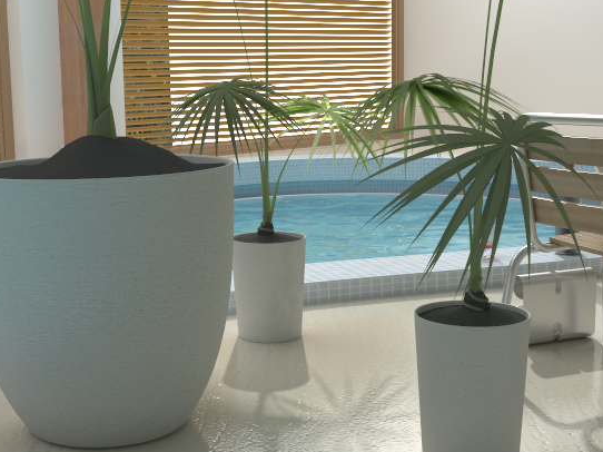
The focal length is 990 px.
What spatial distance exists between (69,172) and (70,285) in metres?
0.27

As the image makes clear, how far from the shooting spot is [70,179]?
2.03 meters

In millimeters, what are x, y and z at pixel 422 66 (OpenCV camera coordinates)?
(1440, -1919, 12013)

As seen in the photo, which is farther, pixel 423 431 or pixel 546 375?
pixel 546 375

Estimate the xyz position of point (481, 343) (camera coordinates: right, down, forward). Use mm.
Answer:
(368, 242, 2077)

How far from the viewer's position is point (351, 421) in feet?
8.06

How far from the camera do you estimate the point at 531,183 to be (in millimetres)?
2790

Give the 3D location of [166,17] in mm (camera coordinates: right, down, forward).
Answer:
(-1376, -2123, 9949)

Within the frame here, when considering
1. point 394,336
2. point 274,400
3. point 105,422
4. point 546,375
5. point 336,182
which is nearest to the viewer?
point 105,422

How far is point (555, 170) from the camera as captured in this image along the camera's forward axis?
269 centimetres

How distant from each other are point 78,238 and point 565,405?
132 centimetres

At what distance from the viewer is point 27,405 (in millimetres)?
2222

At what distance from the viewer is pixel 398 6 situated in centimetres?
1204

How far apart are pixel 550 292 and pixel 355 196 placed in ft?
19.0

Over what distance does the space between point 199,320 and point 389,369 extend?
0.84m

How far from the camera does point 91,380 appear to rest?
2.14 m

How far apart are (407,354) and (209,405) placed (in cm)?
73

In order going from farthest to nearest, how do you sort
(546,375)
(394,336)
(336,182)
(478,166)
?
1. (336,182)
2. (394,336)
3. (546,375)
4. (478,166)

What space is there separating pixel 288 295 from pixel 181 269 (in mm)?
1022

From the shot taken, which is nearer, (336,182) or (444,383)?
(444,383)

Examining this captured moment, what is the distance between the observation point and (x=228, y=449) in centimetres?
227

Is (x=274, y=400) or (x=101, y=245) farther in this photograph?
(x=274, y=400)

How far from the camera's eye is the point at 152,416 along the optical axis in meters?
2.24
